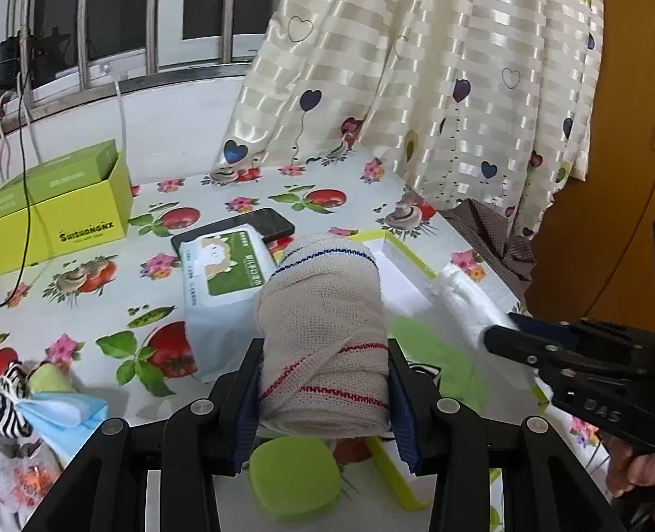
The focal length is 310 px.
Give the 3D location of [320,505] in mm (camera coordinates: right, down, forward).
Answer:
(-3, 126, 128)

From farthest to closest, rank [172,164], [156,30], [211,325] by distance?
[172,164] → [156,30] → [211,325]

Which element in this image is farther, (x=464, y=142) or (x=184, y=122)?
(x=464, y=142)

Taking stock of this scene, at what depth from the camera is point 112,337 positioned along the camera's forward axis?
25.7cm

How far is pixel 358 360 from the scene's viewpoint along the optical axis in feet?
0.298

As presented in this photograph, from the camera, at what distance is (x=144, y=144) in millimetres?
478

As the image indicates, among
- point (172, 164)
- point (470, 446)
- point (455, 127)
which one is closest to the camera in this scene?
point (470, 446)

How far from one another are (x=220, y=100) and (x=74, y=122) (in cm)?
29.2

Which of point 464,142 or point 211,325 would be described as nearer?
point 211,325

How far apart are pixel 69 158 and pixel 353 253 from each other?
0.490 metres

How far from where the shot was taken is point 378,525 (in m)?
0.159

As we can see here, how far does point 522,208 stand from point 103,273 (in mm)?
1021

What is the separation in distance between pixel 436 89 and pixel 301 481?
2.139ft

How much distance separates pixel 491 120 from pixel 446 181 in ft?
0.715

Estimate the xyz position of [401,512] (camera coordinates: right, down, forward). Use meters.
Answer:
(0.055, 0.177, 0.166)

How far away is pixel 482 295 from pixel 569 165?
846 mm

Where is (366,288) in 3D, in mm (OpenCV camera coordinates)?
(14, 8, 110)

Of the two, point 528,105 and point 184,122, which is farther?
point 528,105

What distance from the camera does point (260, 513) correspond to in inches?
6.30

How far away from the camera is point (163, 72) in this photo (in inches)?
16.39

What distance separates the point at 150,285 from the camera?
0.321 m

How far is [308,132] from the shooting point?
1.818ft

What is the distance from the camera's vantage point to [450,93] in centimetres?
52.0
